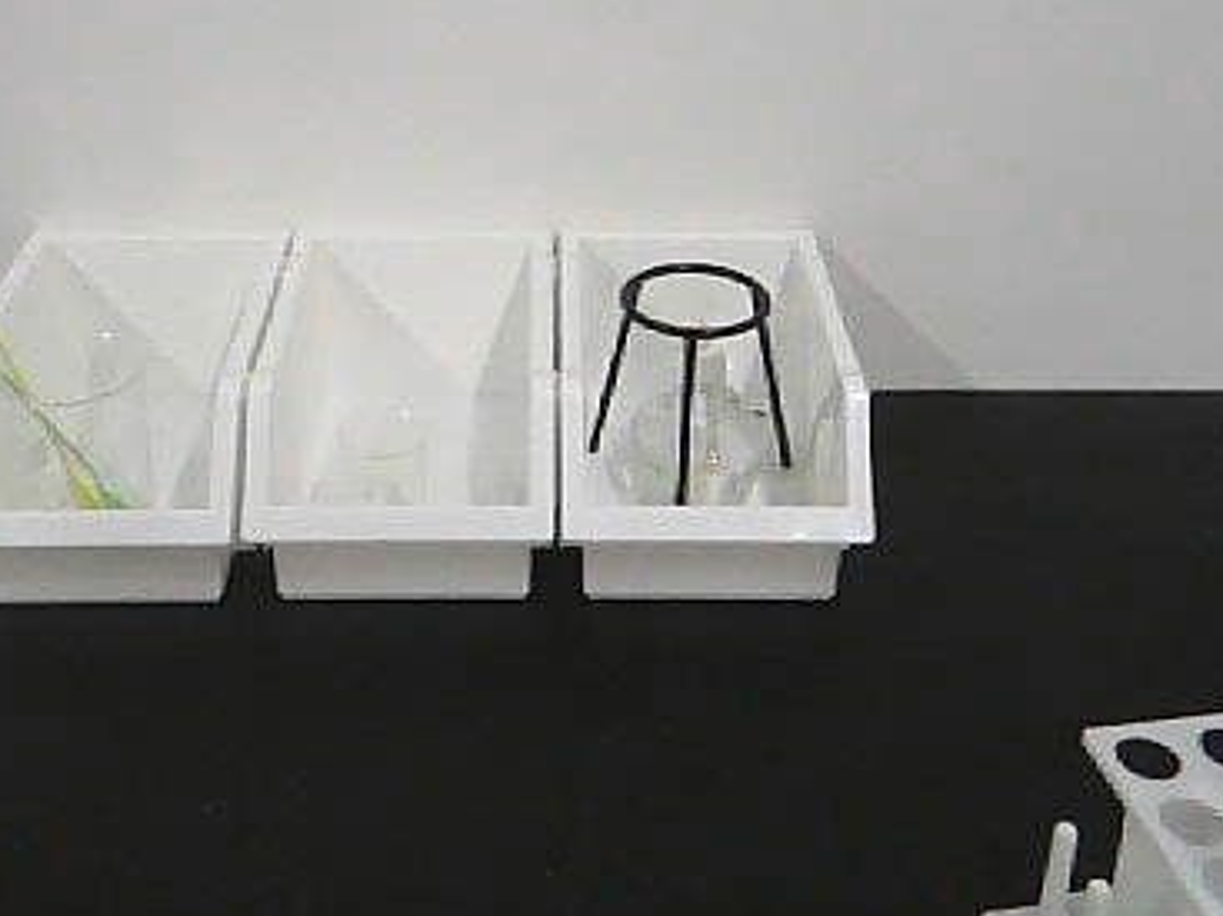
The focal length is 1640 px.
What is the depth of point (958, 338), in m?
1.015
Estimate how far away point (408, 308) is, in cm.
100.0
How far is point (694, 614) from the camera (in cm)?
83.6
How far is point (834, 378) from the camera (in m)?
0.845
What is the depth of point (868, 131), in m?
0.966
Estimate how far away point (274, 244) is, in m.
0.976
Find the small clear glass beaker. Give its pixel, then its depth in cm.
(384, 438), 97.2 cm
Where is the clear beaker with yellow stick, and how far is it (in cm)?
(91, 418), 99.4 cm
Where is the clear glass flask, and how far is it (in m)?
(728, 434), 0.913 m
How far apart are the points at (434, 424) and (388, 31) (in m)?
0.243
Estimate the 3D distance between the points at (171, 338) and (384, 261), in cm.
14.2
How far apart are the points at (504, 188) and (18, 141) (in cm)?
28.7
